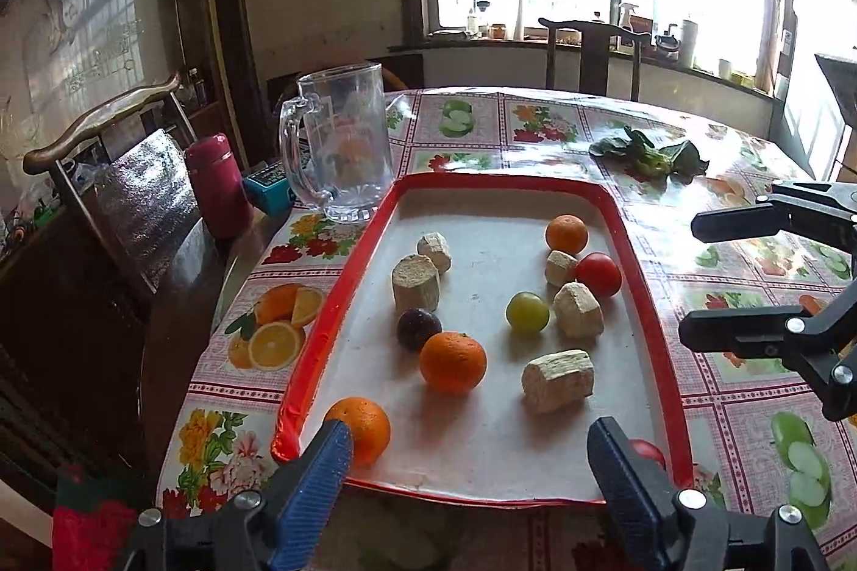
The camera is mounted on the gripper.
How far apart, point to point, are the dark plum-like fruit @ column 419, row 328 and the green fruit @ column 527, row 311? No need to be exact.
7 centimeters

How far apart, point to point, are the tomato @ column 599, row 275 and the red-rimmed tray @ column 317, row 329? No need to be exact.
19 centimeters

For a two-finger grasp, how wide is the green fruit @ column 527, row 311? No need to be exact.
3 centimeters

